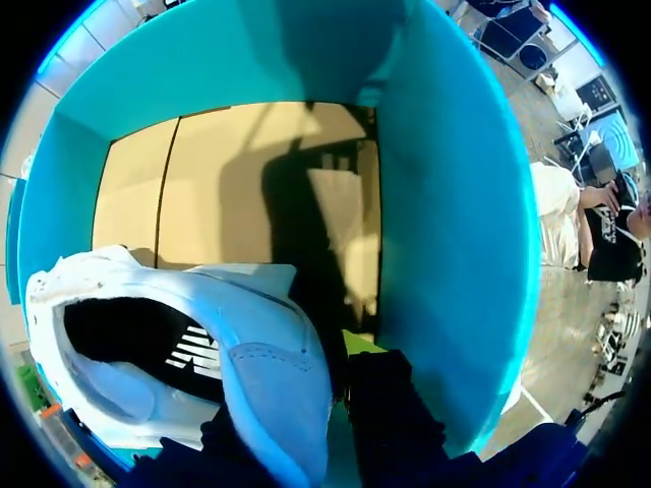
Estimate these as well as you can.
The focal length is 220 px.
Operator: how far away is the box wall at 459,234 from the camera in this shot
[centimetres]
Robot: 7.5
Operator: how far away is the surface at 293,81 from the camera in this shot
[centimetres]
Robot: 15.0
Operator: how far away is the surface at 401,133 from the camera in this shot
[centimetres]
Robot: 12.5
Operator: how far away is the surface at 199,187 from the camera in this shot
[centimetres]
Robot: 17.0
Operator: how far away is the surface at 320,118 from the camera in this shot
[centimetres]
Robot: 17.7
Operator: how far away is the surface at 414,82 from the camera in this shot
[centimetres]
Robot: 9.3
